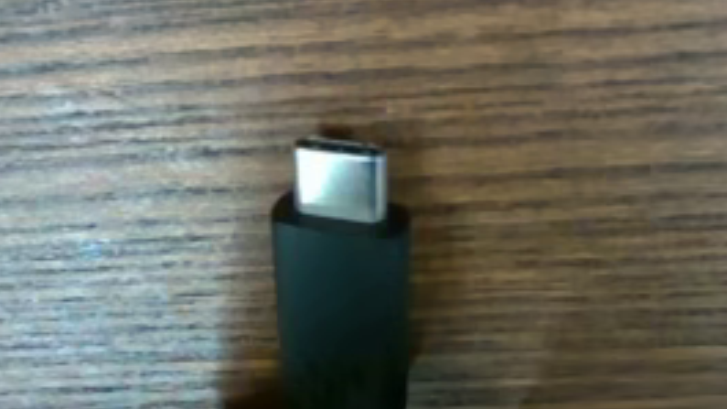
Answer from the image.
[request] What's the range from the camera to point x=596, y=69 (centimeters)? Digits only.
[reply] 7.3
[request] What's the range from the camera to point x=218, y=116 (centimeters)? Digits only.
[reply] 7.8
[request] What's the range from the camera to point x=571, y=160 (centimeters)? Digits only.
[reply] 7.7
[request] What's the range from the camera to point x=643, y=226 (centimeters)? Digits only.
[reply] 8.0
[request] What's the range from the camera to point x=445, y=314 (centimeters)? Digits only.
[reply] 8.7
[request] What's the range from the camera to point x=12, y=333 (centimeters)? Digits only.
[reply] 9.4
